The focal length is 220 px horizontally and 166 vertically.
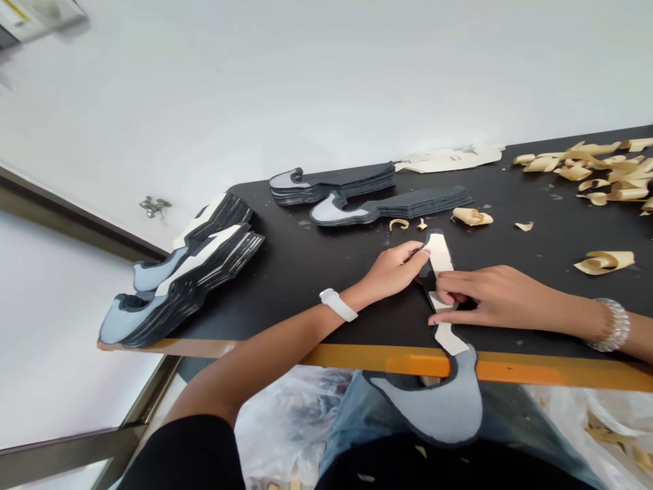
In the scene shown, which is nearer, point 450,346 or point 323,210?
point 450,346

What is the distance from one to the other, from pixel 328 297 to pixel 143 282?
1.106 ft

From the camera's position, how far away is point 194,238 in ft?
1.375

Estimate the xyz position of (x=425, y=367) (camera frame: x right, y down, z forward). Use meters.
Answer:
(0.107, 0.173, 0.226)

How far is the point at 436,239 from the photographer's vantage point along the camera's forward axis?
0.296 metres

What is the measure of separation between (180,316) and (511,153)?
0.793 m

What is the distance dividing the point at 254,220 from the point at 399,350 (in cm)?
48.4

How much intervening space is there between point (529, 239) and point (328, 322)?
33.4 centimetres

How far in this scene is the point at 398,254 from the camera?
0.274m

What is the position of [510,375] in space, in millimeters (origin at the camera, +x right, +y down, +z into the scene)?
(182, 170, 204)

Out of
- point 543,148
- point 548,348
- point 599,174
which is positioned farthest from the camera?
point 543,148

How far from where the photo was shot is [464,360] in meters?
0.219

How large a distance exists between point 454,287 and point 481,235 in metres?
0.166

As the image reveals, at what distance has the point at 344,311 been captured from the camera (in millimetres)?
251

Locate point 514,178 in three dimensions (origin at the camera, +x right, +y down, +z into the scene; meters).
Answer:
(0.386, -0.181, 0.423)

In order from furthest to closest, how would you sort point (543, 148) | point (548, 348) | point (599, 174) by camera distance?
point (543, 148), point (599, 174), point (548, 348)

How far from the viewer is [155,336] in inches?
13.62

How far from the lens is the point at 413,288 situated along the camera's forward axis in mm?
290

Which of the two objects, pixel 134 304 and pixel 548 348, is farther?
pixel 134 304

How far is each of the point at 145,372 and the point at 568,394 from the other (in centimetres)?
194.9

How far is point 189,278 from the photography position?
370 mm

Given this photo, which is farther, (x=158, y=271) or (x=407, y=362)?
(x=158, y=271)

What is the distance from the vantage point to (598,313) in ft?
0.606
